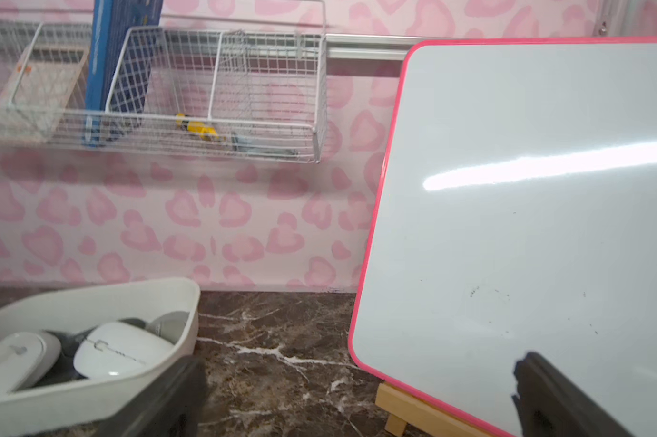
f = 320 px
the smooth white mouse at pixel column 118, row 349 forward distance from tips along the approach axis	7.3 inches
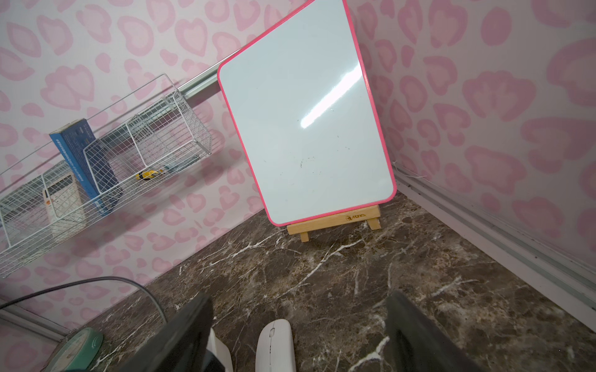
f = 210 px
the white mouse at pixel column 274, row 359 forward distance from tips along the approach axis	4.0 inches
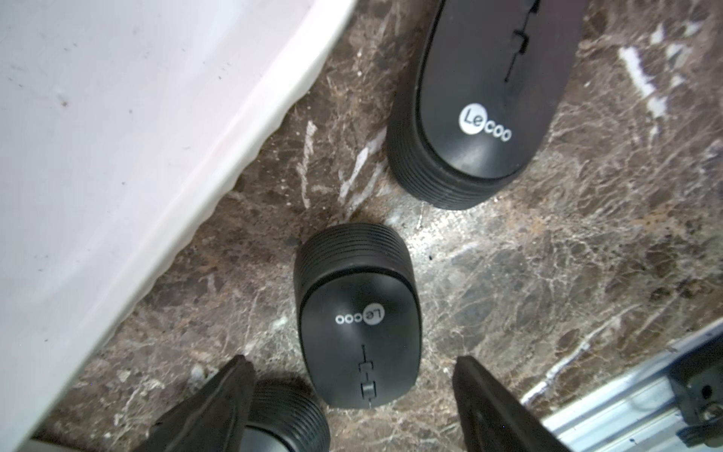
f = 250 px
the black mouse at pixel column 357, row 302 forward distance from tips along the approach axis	0.7 inches
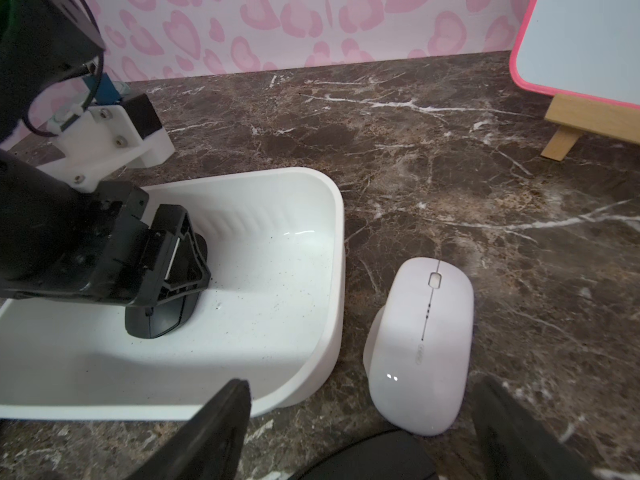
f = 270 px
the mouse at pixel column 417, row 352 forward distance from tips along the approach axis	2.1 inches
